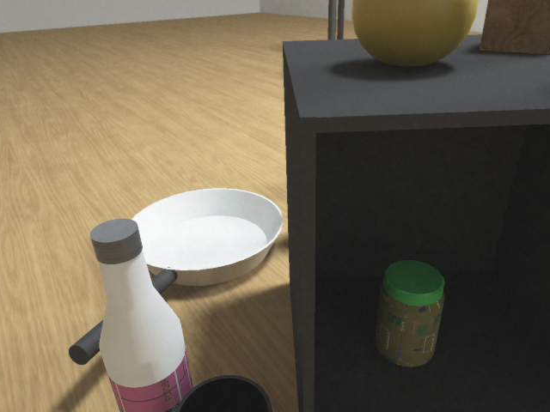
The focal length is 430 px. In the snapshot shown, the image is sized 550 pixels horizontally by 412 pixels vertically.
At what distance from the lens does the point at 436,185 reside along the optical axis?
1.706ft

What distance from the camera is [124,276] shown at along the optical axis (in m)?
0.284

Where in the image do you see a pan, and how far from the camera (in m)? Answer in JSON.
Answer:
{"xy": [198, 243], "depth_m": 0.681}

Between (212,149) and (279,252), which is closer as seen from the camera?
(279,252)

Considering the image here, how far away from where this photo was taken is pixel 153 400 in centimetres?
32.1

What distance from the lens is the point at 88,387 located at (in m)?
0.452

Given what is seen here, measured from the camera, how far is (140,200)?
0.831 meters

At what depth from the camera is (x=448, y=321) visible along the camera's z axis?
1.646 ft

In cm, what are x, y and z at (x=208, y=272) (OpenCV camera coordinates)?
(-8.7, 8.7, 56.2)

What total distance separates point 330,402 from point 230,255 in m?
0.289

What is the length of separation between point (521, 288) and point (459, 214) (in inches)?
4.50

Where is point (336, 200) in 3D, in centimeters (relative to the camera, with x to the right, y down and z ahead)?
(7.7, -0.7, 52.8)

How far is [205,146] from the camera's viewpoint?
1.084m

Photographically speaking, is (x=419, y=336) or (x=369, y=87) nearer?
(x=369, y=87)

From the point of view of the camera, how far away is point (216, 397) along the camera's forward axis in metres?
0.339

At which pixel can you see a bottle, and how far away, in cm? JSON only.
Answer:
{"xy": [137, 326], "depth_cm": 29.8}

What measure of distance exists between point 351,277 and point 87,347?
335mm

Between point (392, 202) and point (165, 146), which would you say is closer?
point (392, 202)

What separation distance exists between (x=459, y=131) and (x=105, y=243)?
402 mm

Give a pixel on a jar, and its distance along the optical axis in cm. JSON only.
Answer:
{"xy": [409, 312], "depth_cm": 40.6}
